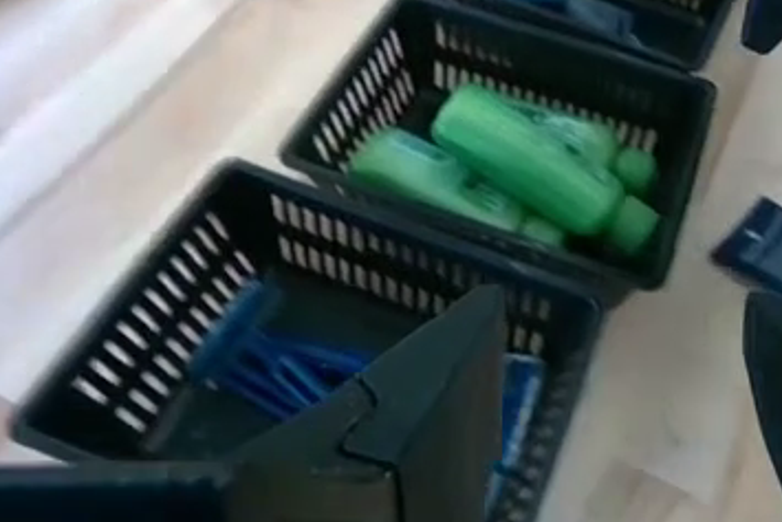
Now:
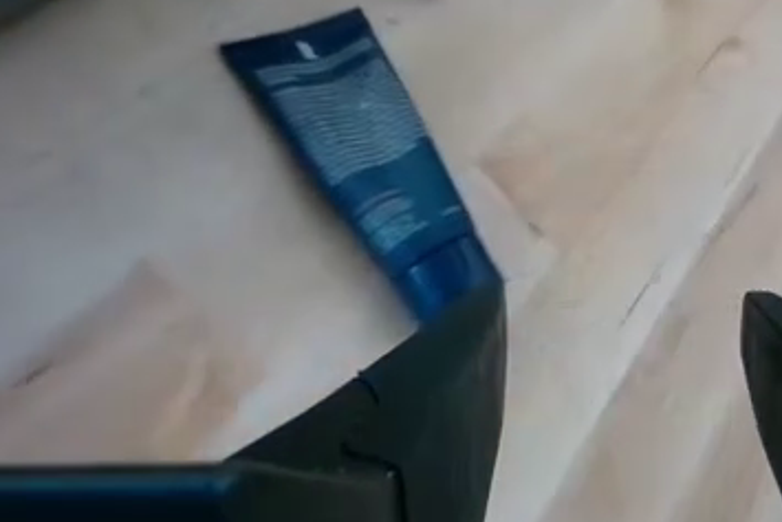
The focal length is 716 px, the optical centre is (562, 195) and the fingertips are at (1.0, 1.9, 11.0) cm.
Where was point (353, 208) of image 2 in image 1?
out of view
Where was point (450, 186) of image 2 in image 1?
out of view
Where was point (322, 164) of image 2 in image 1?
out of view
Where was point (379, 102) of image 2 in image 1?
out of view
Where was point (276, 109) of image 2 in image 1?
[766, 274]
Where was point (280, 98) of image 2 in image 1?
[763, 267]
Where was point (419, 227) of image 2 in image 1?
out of view
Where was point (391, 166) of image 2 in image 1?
out of view
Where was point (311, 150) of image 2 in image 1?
out of view
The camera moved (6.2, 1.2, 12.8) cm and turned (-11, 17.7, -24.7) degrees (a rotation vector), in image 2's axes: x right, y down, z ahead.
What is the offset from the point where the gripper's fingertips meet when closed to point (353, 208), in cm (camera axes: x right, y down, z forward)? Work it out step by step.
Match in image 1: out of view, so can't triangulate
Depth by eye ≈ 20.1 cm
Right of the camera = (x − centre x) × depth ÷ focal length = (353 − 562) × 20.1 ÷ 716 = -5.9 cm
Down from the camera = (y − centre y) × depth ÷ focal length = (208 − 195) × 20.1 ÷ 716 = 0.4 cm
Offset = (right, down, depth) − fingertips = (-5.9, 0.4, 20.1) − (1.0, 1.9, 11.0) = (-6.9, -1.5, 9.1) cm
Between the fingers? no
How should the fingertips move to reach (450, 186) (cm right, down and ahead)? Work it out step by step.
Match in image 1: out of view, so can't triangulate
Depth by eye ≈ 21.4 cm
Right of the camera = (x − centre x) × depth ÷ focal length = (450 − 562) × 21.4 ÷ 716 = -3.3 cm
Down from the camera = (y − centre y) × depth ÷ focal length = (186 − 195) × 21.4 ÷ 716 = -0.3 cm
Offset = (right, down, depth) − fingertips = (-3.3, -0.3, 21.4) − (1.0, 1.9, 11.0) = (-4.3, -2.2, 10.4) cm
Between the fingers? no
